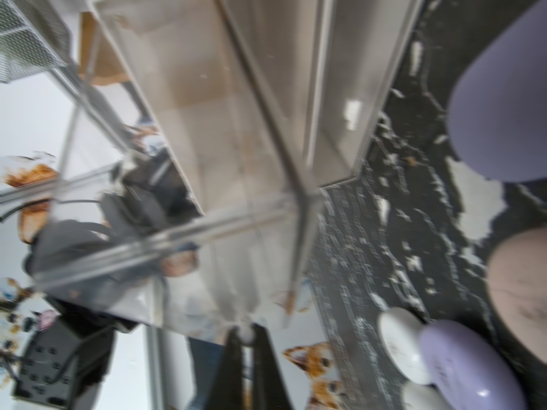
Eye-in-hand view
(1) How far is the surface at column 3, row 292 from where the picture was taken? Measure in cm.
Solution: 59.3
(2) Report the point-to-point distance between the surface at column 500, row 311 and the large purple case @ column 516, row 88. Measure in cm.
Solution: 7.8
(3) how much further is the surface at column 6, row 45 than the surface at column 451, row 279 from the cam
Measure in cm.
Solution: 15.1
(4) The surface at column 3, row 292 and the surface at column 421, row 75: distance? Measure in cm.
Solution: 103.8
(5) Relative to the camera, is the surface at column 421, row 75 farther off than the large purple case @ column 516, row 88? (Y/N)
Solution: Y.
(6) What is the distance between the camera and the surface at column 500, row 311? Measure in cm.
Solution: 10.3
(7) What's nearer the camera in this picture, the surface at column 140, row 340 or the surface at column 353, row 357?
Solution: surface at column 353, row 357
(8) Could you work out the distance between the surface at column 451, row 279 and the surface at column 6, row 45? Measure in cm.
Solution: 58.5
